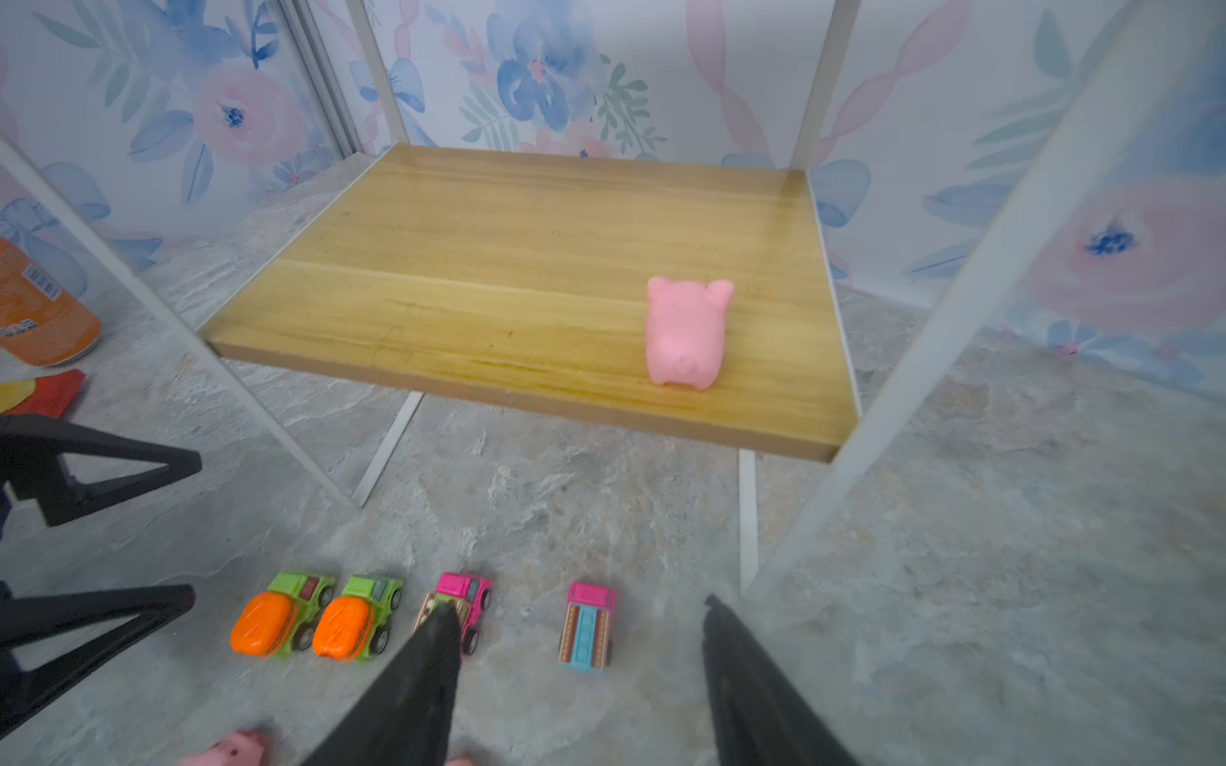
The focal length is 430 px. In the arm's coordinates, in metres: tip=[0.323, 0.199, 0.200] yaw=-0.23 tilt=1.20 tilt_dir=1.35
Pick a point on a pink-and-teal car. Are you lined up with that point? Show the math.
Pink-and-teal car: at (585, 647)
Where the gripper would land if lowered straight down: (588, 725)
Offset right in the image: about -0.001 m
Offset up in the image: about 0.029 m
Image right, in the arm's axes = (cos(yaw), sin(yaw)) = (cos(-0.23), sin(-0.23)) = (0.974, -0.228)
Image up, in the arm's axes = (-sin(yaw), cos(yaw)) = (0.228, 0.974)
Move = offset right * image right + offset up * image up = -0.001 * (0.974, -0.228) + 0.029 * (0.228, 0.974) = (0.006, 0.028) m
New position = tip + move = (0.323, 0.199) + (0.006, 0.028) = (0.329, 0.227) m
Distance to move = sqrt(0.006^2 + 0.028^2) = 0.029 m
Lined up (within 0.02 m)? 0.029 >= 0.02, so no
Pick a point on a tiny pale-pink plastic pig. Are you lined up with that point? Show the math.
Tiny pale-pink plastic pig: at (687, 309)
Where the gripper would land if lowered straight down: (588, 725)
Offset right in the image: about 0.042 m
Offset up in the image: about 0.099 m
Image right, in the arm's axes = (cos(yaw), sin(yaw)) = (cos(-0.23), sin(-0.23)) = (0.974, -0.228)
Image up, in the arm's axes = (-sin(yaw), cos(yaw)) = (0.228, 0.974)
Move = offset right * image right + offset up * image up = 0.042 * (0.974, -0.228) + 0.099 * (0.228, 0.974) = (0.063, 0.087) m
New position = tip + move = (0.323, 0.199) + (0.063, 0.087) = (0.386, 0.286) m
Distance to move = sqrt(0.063^2 + 0.087^2) = 0.107 m
Lined up (within 0.02 m)? 0.107 >= 0.02, so no
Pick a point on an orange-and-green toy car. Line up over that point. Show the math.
Orange-and-green toy car: at (274, 629)
Where the gripper would land if lowered straight down: (588, 725)
Offset right in the image: about -0.176 m
Offset up in the image: about 0.041 m
Image right, in the arm's axes = (cos(yaw), sin(yaw)) = (cos(-0.23), sin(-0.23)) = (0.974, -0.228)
Image up, in the arm's axes = (-sin(yaw), cos(yaw)) = (0.228, 0.974)
Move = offset right * image right + offset up * image up = -0.176 * (0.974, -0.228) + 0.041 * (0.228, 0.974) = (-0.162, 0.080) m
New position = tip + move = (0.323, 0.199) + (-0.162, 0.080) = (0.161, 0.279) m
Distance to move = sqrt((-0.162)^2 + 0.080^2) = 0.181 m
Already lined up (within 0.02 m)? 0.181 >= 0.02, so no
